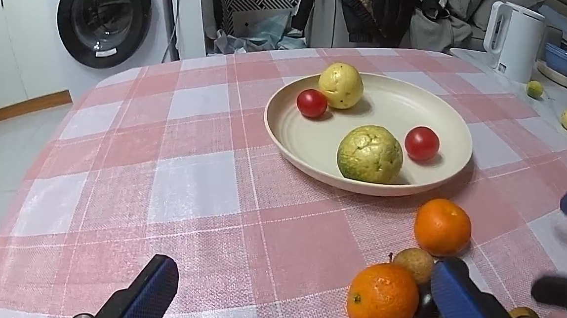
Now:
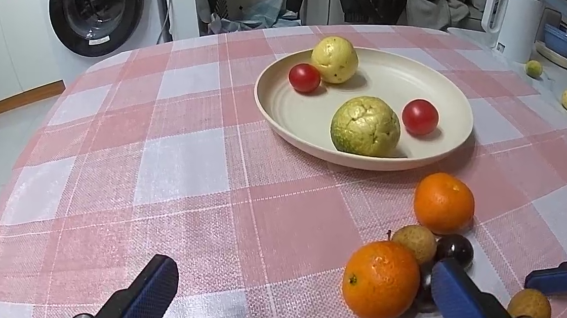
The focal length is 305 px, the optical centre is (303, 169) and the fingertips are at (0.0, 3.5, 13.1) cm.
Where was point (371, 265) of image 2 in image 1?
[373, 285]
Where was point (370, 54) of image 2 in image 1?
[374, 80]
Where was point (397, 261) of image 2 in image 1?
[398, 281]
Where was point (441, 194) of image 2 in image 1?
[440, 219]
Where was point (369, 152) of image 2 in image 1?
[373, 178]
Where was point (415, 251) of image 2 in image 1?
[414, 273]
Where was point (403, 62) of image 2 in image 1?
[406, 88]
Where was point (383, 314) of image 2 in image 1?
out of view
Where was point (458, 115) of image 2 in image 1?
[458, 140]
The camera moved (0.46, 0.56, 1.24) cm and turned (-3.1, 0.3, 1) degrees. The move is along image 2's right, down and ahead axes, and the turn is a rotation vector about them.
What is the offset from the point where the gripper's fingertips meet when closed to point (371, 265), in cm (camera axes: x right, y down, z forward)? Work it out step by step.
In image 1: (373, 285)
Lens distortion: small
Without the rotation = (373, 285) rotated by (3.1, -0.3, -1) degrees = (372, 265)
Disparity in x = 372 − 371 = 1 px, too small to triangulate
Estimated depth ≈ 12.7 cm
Right of the camera ≈ 3.0 cm
Down from the camera ≈ 4.2 cm
Offset = (right, down, depth) − fingertips = (3.0, 4.2, 12.7) − (0.0, 3.5, 13.1) = (3.0, 0.7, -0.4) cm
Between the fingers? maybe
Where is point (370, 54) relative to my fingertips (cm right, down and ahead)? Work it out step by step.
In image 1: (374, 80)
Lens distortion: small
Without the rotation = (374, 80) rotated by (3.1, -0.3, -1) degrees = (372, 61)
Disparity in y = 61 − 54 = 7 px, too small to triangulate
Estimated depth ≈ 32.5 cm
Right of the camera ≈ 7.6 cm
Down from the camera ≈ -13.1 cm
Offset = (right, down, depth) − fingertips = (7.6, -13.1, 32.5) − (0.0, 3.5, 13.1) = (7.6, -16.6, 19.4) cm
Between the fingers? no
